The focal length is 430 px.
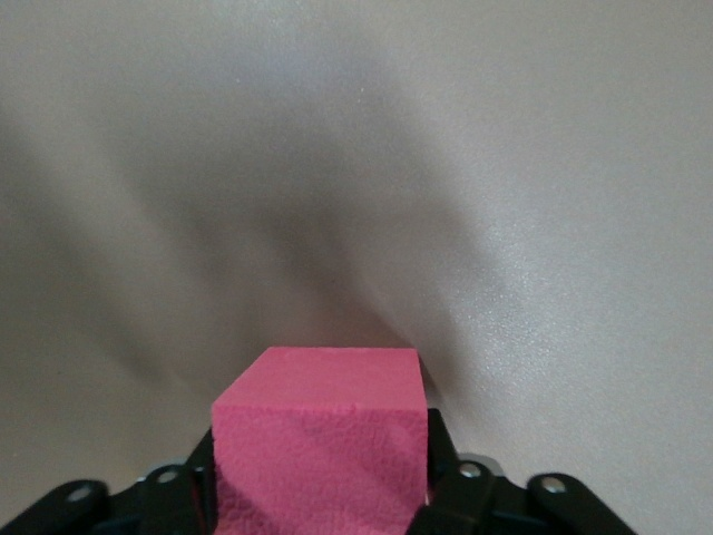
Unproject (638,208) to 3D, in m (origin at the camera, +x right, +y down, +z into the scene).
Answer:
(0.102, -0.022, 0.156)

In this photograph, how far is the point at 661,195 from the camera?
0.508 feet

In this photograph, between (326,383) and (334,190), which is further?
(334,190)

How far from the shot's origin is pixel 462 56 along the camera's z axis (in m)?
0.157

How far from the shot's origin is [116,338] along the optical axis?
18.0cm

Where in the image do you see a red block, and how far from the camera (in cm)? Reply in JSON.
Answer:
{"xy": [323, 401], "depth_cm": 11.8}

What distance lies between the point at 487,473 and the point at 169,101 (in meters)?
0.170

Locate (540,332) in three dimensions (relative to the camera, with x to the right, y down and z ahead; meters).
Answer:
(0.069, 0.024, 0.163)

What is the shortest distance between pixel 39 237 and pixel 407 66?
6.51 inches

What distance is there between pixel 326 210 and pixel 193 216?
5.4cm

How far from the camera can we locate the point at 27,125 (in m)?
0.175

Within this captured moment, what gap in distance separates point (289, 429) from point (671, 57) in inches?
7.01

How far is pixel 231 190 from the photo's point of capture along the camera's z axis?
170 millimetres

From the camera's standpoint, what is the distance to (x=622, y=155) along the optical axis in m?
0.155

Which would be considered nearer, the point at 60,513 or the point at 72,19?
the point at 60,513

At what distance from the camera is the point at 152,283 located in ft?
0.578

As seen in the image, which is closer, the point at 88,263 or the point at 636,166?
the point at 636,166

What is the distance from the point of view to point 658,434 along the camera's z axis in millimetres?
162
